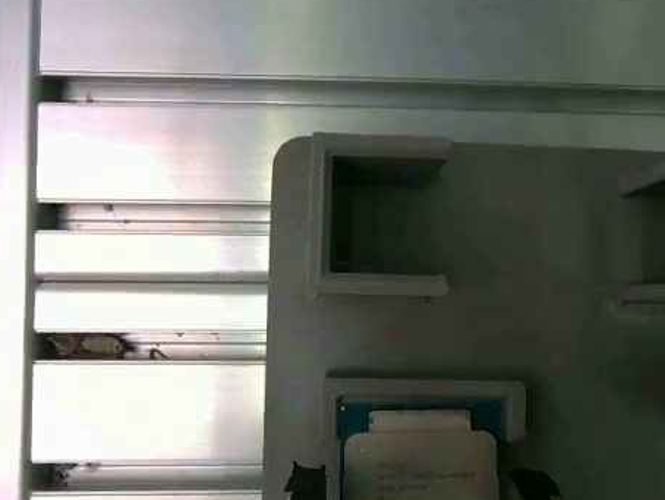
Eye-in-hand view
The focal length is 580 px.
Camera-to-spot at (435, 493) range? Answer in cm.
Answer: It's roughly 15.6 cm from the lens.
In this picture, how far from the camera is the spot at (107, 90)? Answer in cm.
Answer: Looks like 19.0 cm.
Depth reading at the spot at (429, 367)? Answer in cm.
Answer: Close to 17.3 cm.
In terms of distance to the camera, which is greater: the spot at (328, 191) or the spot at (552, 2)?
Answer: Looks like the spot at (552, 2).
